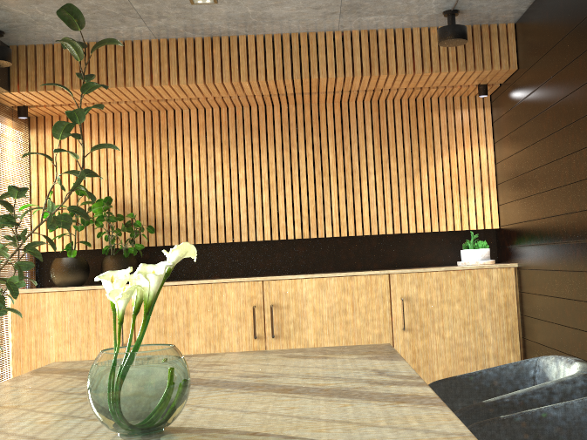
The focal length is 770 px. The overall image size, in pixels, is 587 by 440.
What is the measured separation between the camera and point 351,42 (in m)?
7.18

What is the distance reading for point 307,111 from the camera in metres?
8.16

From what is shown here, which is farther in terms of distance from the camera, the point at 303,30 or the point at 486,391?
the point at 303,30

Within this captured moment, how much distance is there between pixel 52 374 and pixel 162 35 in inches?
159

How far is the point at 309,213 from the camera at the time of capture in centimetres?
831

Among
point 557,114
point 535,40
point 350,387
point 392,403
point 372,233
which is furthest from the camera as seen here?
point 372,233

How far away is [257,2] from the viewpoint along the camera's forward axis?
6.19m

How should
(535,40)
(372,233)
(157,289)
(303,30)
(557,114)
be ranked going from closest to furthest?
(157,289)
(557,114)
(535,40)
(303,30)
(372,233)

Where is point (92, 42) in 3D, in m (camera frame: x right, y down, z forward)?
(-1.82, -1.62, 7.11)

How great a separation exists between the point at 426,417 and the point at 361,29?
5333 mm

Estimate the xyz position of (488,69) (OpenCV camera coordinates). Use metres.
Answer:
(1.79, -1.39, 6.99)

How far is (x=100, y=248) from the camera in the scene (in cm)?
815

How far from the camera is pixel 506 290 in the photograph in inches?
292

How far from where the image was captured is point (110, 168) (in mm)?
8192

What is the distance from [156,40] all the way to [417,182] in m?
3.01

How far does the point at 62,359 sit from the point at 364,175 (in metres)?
3.49

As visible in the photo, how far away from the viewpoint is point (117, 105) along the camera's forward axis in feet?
25.8

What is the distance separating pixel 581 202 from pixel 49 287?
551 cm

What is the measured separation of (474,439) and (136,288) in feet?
3.49

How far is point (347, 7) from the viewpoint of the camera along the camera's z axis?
6398mm

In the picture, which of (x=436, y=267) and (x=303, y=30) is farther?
(x=436, y=267)

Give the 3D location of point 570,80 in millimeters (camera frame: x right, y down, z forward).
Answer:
(2052, -1032, 5602)

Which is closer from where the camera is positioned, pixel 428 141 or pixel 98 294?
pixel 98 294
